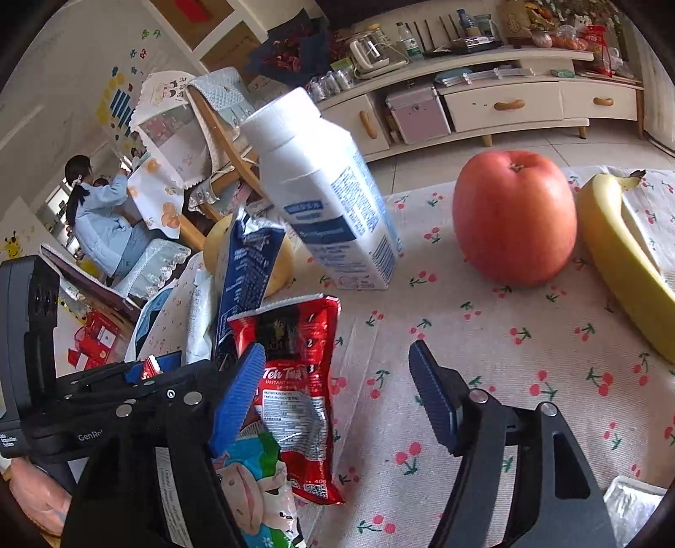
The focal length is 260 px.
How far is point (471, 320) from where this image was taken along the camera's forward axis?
131mm

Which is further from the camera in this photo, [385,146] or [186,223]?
[186,223]

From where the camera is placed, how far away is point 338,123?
1.031m

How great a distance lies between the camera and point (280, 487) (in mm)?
96

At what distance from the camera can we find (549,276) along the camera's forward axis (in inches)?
4.14

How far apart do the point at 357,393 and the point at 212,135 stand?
1256 mm

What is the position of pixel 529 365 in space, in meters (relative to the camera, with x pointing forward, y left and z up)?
(0.099, -0.095, -0.043)

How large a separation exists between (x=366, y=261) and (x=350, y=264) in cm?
1.2

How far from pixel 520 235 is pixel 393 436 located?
11.7cm

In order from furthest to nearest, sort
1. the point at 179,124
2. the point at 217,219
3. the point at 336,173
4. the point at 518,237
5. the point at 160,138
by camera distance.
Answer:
the point at 217,219, the point at 179,124, the point at 160,138, the point at 336,173, the point at 518,237

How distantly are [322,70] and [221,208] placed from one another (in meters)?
0.993

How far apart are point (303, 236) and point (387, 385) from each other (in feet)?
0.330

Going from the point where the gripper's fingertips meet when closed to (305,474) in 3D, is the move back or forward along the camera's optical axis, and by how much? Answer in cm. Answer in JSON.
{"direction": "back", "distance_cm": 2.5}

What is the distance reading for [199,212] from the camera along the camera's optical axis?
1.342 meters

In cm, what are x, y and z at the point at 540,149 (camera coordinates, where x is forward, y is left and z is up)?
(74.6, -84.9, 55.2)

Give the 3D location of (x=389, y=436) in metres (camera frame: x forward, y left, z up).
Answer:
(0.115, -0.026, -0.081)

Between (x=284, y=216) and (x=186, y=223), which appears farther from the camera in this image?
(x=186, y=223)

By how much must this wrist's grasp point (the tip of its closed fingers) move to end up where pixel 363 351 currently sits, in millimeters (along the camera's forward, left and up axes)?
(26, -14, -8)

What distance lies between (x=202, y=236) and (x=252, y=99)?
2.644 feet

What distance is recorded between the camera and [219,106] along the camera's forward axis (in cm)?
88.5

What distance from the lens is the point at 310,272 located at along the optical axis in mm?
229

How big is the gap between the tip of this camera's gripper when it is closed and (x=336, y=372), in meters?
0.034

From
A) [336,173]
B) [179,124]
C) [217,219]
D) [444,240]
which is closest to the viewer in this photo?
[336,173]

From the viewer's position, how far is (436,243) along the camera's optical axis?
17.8cm

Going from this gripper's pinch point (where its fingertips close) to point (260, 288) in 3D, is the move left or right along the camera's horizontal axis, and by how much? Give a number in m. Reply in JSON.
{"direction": "left", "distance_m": 0.047}

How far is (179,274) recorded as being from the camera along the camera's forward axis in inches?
51.46

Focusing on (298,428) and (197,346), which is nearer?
(298,428)
